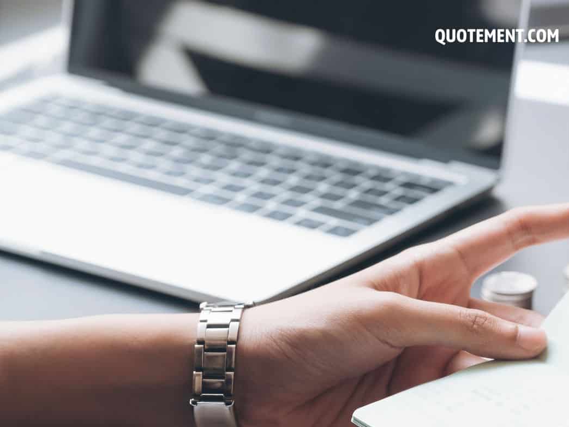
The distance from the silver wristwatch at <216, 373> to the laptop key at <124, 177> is 8.5 inches.
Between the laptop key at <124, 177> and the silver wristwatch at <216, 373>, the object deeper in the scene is the laptop key.
